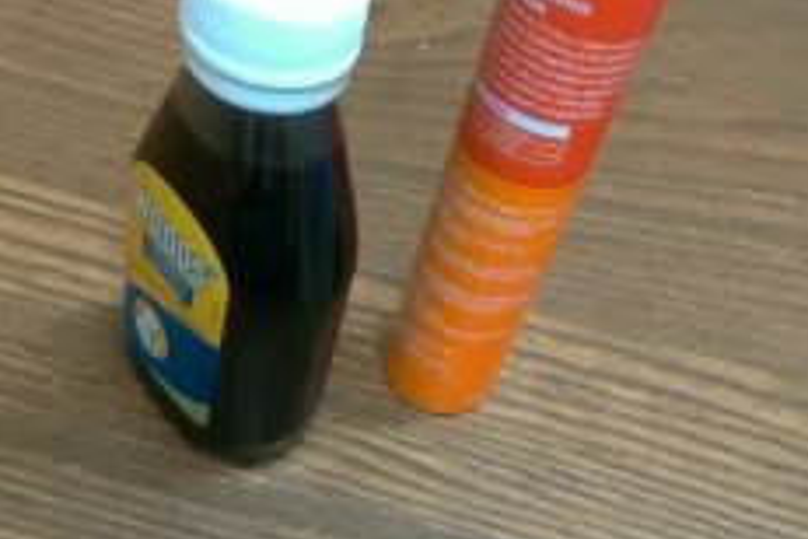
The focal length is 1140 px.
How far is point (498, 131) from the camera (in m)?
0.209
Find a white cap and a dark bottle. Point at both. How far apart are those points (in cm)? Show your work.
White cap: pixel (274, 1), depth ≈ 17.2 cm
Dark bottle: pixel (243, 215), depth ≈ 19.9 cm
Gap in the image plane ≈ 3.0 cm
Depth gap = 19.9 − 17.2 = 2.7 cm
Straight-line distance = √(gap in the image plane² + depth gap²) = √(3.0² + 2.7²) = 4.0 cm
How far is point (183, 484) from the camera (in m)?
0.245
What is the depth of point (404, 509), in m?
0.253
